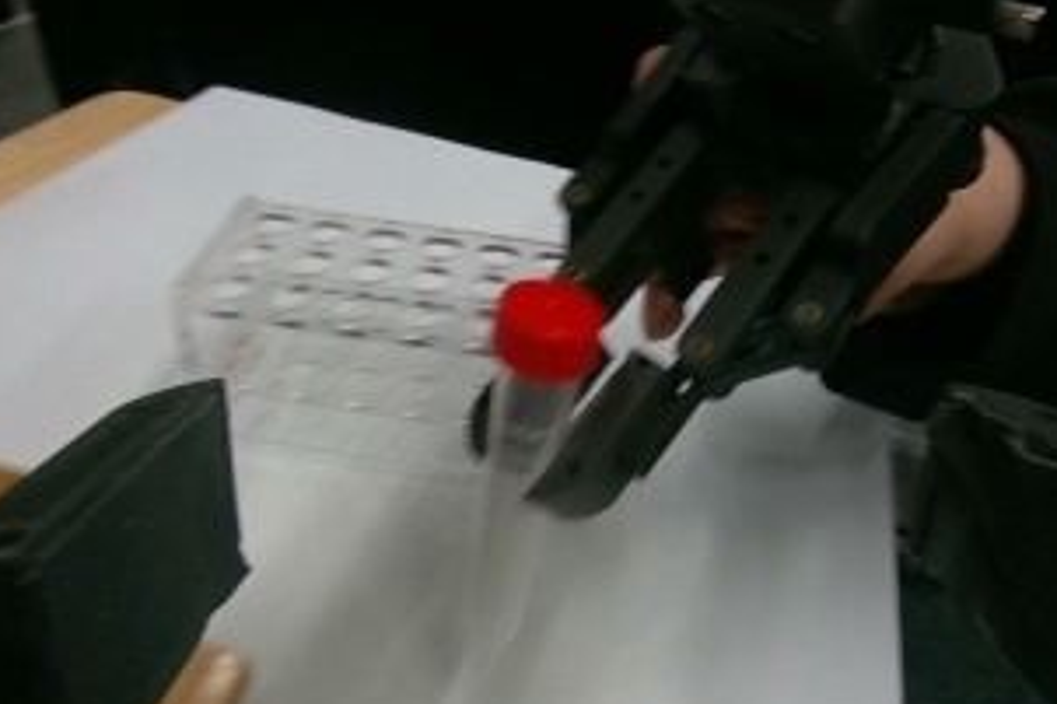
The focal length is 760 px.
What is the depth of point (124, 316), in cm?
37.5
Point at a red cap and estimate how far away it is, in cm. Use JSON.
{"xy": [551, 313], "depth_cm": 14.3}
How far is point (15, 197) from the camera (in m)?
0.444
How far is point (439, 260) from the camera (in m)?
0.312
